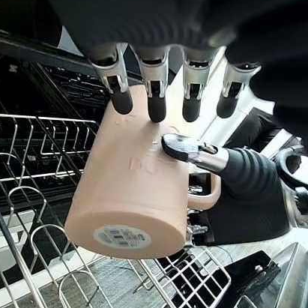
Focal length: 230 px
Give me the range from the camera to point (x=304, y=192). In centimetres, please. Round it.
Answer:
17
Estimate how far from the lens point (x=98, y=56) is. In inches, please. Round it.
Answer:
4
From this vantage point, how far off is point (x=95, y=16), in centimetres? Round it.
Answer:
7
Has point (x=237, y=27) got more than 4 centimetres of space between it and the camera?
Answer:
yes
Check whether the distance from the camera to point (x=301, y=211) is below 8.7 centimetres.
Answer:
no
